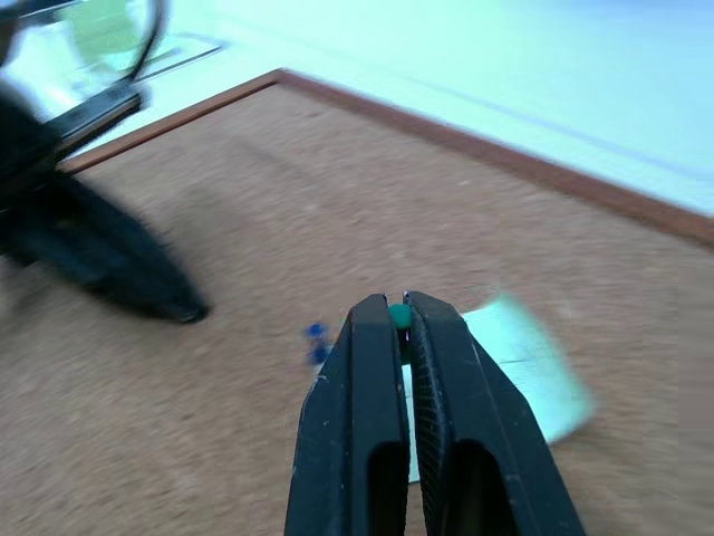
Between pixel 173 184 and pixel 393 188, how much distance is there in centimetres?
12.1

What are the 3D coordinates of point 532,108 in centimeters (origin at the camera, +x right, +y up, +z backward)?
(11.4, 10.0, -27.4)

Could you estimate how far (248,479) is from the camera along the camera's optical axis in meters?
0.123

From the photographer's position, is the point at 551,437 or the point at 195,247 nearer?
the point at 551,437

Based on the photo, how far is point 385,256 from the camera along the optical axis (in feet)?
0.594

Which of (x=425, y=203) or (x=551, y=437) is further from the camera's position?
(x=425, y=203)

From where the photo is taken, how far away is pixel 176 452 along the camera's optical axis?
5.15 inches

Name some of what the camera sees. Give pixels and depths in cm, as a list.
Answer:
- green pushpin (398, 317): 9.0 cm

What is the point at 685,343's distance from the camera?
0.137m

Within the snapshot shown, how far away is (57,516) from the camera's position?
121 mm

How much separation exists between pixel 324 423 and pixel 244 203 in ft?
0.562

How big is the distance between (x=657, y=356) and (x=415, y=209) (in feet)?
0.354

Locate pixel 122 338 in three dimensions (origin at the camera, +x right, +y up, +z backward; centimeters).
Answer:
(-8.7, -2.7, -16.4)

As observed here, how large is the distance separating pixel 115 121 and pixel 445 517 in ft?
0.567

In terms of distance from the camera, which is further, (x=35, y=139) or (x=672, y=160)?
(x=672, y=160)

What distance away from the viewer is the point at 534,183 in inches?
8.06

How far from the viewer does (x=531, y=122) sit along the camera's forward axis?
26.2cm

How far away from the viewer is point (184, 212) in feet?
0.718
